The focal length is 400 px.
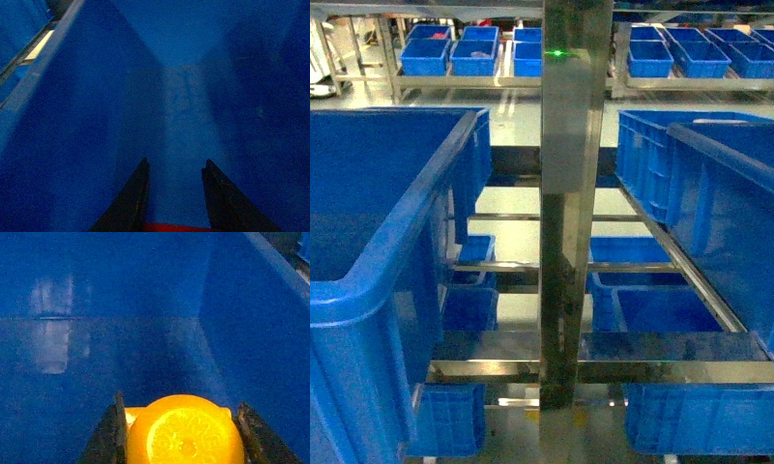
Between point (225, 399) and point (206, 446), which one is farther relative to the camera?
point (225, 399)

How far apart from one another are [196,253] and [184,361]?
14.9cm

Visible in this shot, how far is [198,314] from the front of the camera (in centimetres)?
58.8

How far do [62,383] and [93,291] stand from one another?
0.502ft

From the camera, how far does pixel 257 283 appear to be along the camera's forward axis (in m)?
0.391

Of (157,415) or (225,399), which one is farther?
(225,399)

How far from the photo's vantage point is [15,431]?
407 millimetres

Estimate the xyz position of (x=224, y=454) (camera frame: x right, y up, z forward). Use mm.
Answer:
(14, -22, 83)

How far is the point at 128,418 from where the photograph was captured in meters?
0.092

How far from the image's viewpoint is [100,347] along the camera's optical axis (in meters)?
0.529

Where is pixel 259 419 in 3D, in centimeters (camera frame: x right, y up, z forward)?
(2.2, -1.5, 8.8)

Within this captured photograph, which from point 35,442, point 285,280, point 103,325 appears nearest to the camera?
point 285,280

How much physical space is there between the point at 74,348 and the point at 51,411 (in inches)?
4.47

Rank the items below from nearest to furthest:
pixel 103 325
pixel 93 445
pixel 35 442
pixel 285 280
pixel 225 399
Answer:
pixel 93 445 → pixel 285 280 → pixel 35 442 → pixel 225 399 → pixel 103 325

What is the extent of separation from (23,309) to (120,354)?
161mm

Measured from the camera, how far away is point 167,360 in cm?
51.7

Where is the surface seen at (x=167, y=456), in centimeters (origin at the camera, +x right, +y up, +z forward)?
(0.3, -2.2, 8.3)

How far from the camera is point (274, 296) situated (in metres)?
0.354

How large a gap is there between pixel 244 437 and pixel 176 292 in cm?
49.4

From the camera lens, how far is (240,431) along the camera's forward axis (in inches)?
3.60

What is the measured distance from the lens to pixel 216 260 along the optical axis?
51.9cm

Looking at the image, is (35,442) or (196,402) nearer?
(196,402)

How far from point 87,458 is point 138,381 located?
0.405 metres
